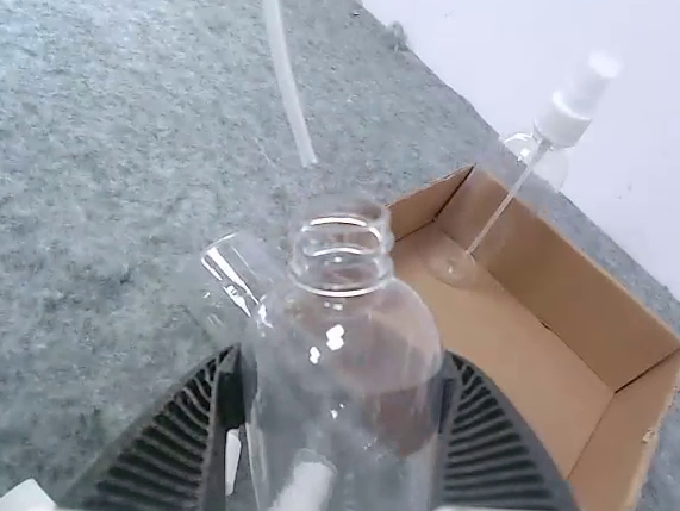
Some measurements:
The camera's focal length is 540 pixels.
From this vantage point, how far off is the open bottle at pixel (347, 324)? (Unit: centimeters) The camera is 11.0 cm from the open bottle at pixel (347, 324).
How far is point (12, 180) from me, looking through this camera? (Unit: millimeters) Roughly 252 mm from the viewpoint.
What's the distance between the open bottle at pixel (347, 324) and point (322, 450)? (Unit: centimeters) 2.8 cm
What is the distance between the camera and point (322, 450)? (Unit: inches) That's 4.5 in.
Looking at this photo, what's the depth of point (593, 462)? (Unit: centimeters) Point (593, 462) sits about 25.2 cm away.
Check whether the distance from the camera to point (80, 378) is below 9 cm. No.
